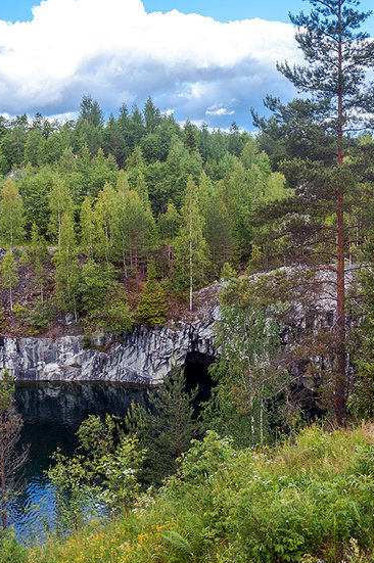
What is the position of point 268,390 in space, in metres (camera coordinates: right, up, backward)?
(4.07, -5.45, -24.89)

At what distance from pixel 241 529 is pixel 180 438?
1999 cm

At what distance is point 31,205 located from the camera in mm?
77631

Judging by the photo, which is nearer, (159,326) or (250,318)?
(250,318)

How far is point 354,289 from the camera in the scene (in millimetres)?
19201

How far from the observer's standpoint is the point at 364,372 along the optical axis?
65.5ft

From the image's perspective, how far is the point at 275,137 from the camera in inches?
711

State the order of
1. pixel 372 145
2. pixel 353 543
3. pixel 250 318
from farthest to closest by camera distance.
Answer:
pixel 250 318, pixel 372 145, pixel 353 543

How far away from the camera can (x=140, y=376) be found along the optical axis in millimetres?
55499

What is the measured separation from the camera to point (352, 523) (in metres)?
5.39

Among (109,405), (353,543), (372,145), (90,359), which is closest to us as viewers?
(353,543)

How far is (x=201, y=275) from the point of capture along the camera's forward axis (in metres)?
57.7

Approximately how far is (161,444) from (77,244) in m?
50.3

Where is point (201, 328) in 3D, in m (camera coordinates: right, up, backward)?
(1.63, -5.17, -54.74)

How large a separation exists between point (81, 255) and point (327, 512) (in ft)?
218

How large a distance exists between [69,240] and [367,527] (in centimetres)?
6147

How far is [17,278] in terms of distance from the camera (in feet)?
214

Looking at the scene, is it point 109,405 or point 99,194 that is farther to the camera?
point 99,194

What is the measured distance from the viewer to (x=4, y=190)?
75058mm

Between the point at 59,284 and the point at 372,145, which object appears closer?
the point at 372,145

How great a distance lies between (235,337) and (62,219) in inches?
1818

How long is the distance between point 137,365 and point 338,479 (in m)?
51.1

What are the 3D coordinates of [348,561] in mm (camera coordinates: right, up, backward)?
(1635, -2819, -5148)
